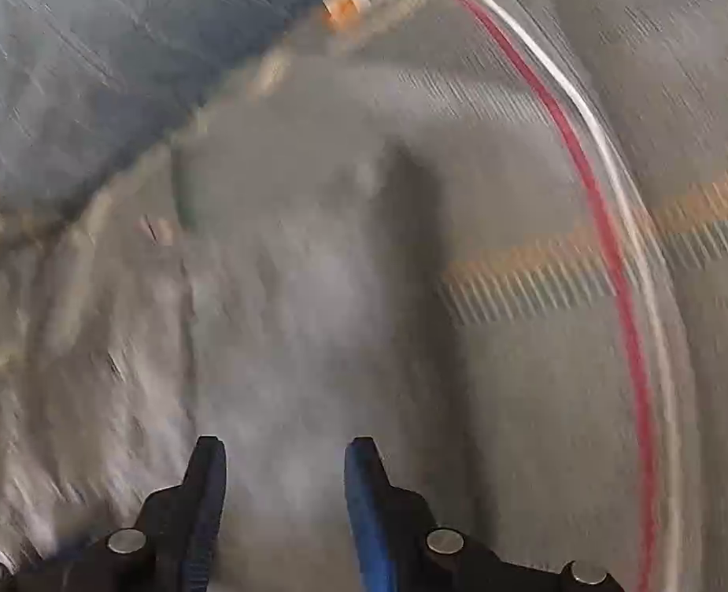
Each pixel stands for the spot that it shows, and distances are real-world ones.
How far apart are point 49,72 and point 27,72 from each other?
0.111 feet

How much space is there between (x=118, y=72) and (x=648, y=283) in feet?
1.652

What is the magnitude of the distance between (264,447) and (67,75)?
47.2 cm

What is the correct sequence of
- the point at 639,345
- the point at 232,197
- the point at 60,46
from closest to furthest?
the point at 639,345 → the point at 232,197 → the point at 60,46

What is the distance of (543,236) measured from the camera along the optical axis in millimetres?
176

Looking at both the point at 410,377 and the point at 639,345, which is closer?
the point at 639,345

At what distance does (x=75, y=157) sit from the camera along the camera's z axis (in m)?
0.512

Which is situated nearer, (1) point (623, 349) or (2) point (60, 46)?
(1) point (623, 349)

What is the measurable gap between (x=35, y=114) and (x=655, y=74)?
0.611 metres

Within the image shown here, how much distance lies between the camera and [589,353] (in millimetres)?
149

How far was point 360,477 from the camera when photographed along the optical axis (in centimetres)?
10.6

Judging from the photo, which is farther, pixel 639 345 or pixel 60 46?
pixel 60 46

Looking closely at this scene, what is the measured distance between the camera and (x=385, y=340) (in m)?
0.201

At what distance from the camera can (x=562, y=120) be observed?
0.186 m

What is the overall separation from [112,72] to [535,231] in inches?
18.07

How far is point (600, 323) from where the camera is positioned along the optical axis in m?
0.149

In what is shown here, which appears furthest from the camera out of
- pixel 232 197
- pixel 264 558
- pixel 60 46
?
pixel 60 46

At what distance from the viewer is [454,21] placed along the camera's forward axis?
250mm

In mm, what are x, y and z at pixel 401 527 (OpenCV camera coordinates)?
(9, 45, 88)

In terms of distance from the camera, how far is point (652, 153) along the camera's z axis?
15.4 centimetres

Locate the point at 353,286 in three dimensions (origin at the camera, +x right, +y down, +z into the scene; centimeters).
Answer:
(-0.5, -0.4, 21.8)

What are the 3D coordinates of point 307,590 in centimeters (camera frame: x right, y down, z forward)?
(-1.9, 12.0, 17.1)

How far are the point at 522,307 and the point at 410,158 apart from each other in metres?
0.100
